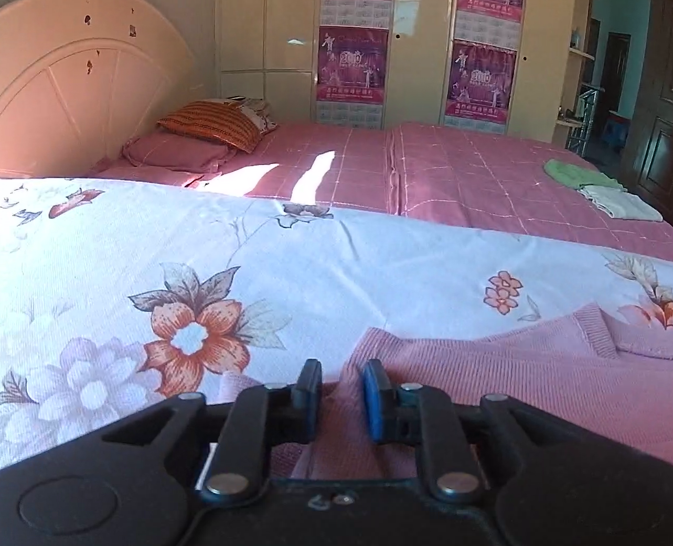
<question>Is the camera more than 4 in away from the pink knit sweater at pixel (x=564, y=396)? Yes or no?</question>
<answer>Yes.</answer>
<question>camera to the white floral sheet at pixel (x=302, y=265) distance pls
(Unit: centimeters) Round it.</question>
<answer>Roughly 23 cm.</answer>
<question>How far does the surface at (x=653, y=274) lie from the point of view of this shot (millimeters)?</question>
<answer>Roughly 236 mm.</answer>
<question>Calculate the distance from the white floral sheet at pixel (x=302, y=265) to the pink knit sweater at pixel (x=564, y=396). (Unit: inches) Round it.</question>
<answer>Roughly 6 in.</answer>
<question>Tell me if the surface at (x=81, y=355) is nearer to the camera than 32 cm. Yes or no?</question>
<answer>Yes.</answer>
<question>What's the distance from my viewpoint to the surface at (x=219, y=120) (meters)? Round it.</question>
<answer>Roughly 1.32 m.</answer>
